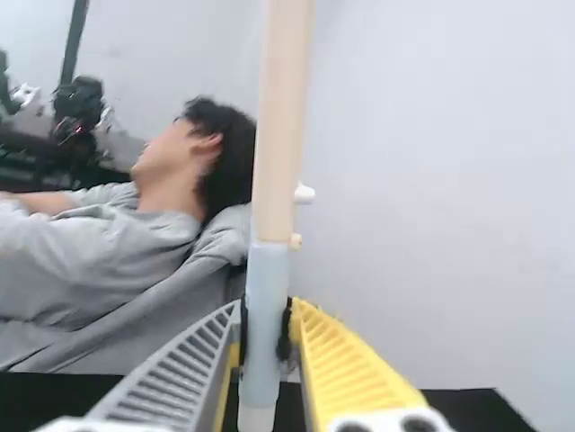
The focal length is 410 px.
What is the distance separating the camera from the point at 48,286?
460mm

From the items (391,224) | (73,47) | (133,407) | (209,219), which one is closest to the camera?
(133,407)

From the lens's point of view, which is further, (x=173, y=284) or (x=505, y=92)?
(x=505, y=92)

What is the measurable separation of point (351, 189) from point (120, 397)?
1140 millimetres

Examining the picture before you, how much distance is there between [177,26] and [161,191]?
4.947 feet

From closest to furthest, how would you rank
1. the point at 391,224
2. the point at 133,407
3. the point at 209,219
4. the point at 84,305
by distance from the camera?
the point at 133,407 → the point at 84,305 → the point at 209,219 → the point at 391,224

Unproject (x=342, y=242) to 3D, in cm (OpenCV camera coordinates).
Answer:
(18.7, 8.7, 118.5)

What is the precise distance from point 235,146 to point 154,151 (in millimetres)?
144

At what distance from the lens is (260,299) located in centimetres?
13.9

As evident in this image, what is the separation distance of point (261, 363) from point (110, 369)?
16.65 inches

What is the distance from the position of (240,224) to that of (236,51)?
5.067 feet

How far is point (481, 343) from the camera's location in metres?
0.777

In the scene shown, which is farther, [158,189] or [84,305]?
[158,189]

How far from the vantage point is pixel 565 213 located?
0.697 metres

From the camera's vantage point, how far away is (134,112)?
6.568ft

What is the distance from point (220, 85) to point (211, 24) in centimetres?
27.3

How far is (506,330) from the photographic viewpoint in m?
0.741

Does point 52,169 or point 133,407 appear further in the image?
point 52,169

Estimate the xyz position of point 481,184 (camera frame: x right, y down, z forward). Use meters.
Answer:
(0.418, -0.059, 0.846)

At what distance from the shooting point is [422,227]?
0.948m

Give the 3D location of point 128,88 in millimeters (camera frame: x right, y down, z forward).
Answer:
(-722, -597, 1977)

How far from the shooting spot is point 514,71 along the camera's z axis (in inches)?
32.76

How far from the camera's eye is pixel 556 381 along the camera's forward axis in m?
0.654
